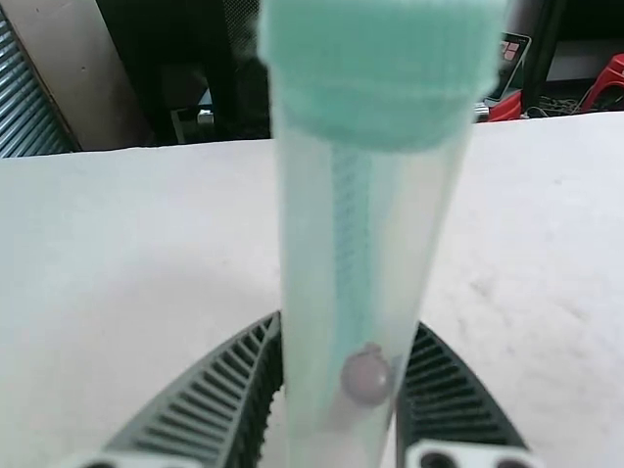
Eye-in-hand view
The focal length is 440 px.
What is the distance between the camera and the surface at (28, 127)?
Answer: 82.8 centimetres
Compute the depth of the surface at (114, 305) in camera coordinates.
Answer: 28.8 centimetres
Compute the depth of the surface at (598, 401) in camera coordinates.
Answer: 22.3 centimetres
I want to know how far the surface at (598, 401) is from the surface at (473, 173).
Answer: 20.5 centimetres
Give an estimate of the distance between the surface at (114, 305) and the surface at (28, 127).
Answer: 71.5 centimetres
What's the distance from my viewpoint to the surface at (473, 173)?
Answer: 37.6 centimetres
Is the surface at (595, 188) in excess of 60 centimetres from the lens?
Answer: no
